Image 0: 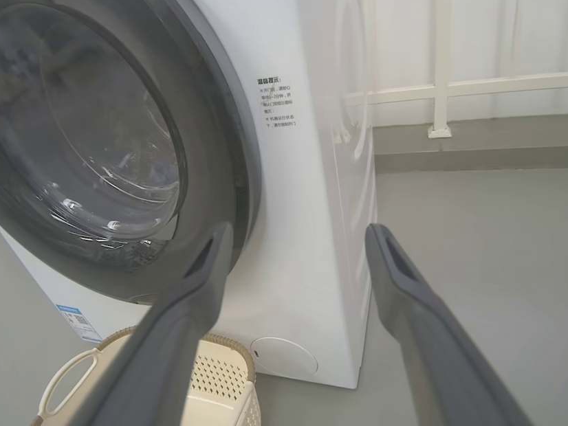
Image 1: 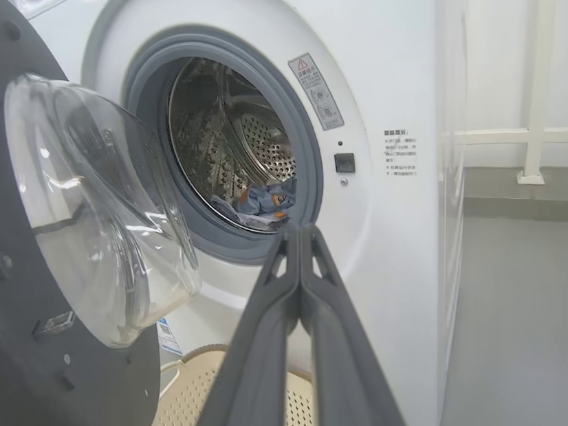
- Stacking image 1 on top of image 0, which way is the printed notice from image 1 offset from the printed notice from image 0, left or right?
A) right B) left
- A)
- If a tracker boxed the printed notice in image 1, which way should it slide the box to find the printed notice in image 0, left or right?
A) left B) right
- A)
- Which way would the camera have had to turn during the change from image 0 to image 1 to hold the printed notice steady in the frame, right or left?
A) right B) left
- A)
